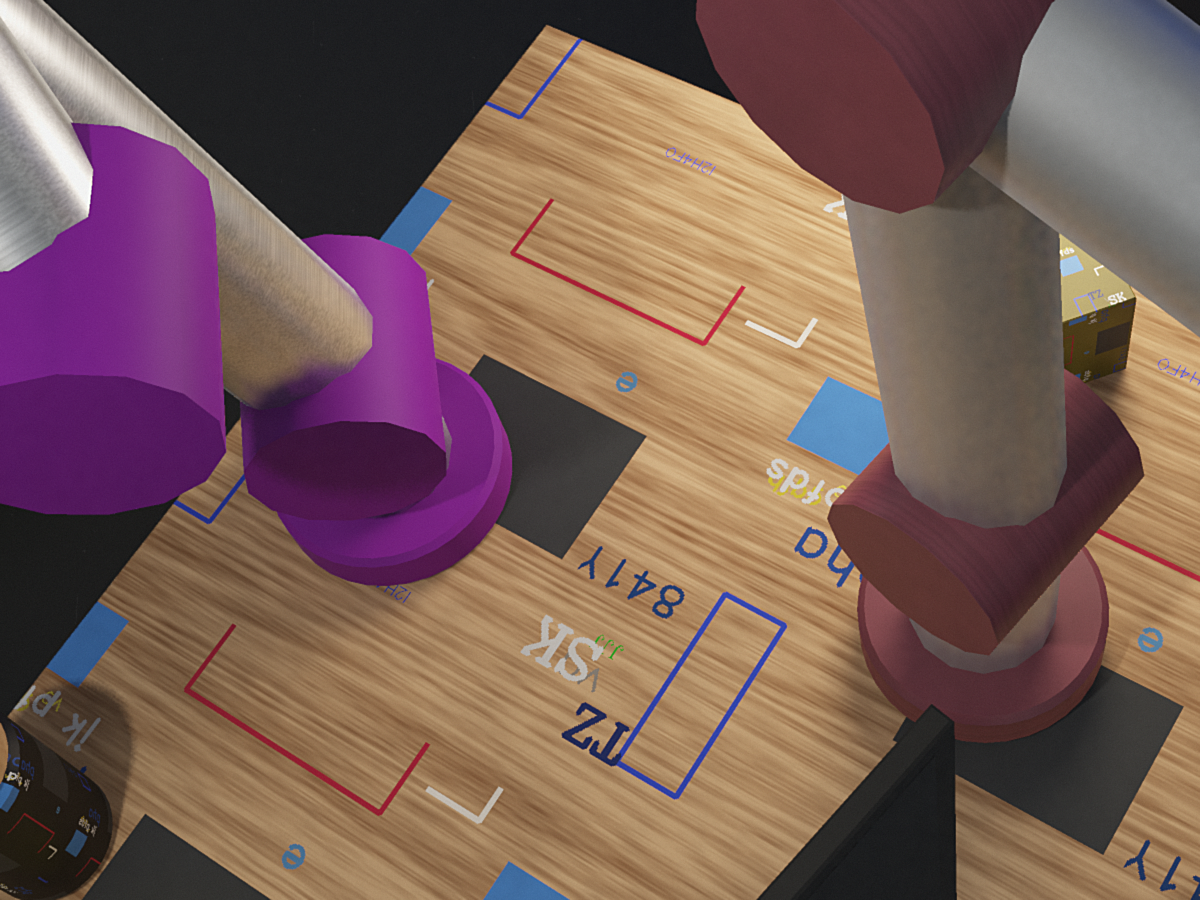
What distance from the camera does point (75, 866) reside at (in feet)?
3.340

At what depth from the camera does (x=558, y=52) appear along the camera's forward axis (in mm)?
1263

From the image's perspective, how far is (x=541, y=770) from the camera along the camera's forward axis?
1026 mm

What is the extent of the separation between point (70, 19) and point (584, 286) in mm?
1676

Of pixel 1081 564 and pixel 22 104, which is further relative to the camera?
pixel 1081 564

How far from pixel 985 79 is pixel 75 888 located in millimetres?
724

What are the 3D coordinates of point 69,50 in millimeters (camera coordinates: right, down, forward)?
(-221, -166, 771)

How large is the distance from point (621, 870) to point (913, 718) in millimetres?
176

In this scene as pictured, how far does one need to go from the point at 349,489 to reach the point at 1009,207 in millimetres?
475

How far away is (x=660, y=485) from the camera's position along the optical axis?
43.12 inches

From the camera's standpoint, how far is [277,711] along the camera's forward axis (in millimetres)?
1070

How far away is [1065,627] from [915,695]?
8.7cm

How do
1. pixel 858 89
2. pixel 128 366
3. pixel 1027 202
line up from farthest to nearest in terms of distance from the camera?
pixel 128 366
pixel 1027 202
pixel 858 89

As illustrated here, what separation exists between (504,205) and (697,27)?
4.130ft

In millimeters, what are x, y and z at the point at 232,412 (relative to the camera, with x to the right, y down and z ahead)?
(-444, -45, 2240)

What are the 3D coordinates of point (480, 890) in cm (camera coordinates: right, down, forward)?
(-6.4, 23.8, 100.0)

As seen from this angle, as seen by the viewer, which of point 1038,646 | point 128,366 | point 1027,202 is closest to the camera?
point 1027,202

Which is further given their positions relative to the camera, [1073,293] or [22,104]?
[1073,293]

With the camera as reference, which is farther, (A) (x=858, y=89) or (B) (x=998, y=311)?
(B) (x=998, y=311)

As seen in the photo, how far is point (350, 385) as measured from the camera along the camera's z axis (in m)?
0.956

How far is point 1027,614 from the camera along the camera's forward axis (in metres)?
0.915

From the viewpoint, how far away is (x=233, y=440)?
1162 millimetres

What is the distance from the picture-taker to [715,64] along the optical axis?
614 millimetres
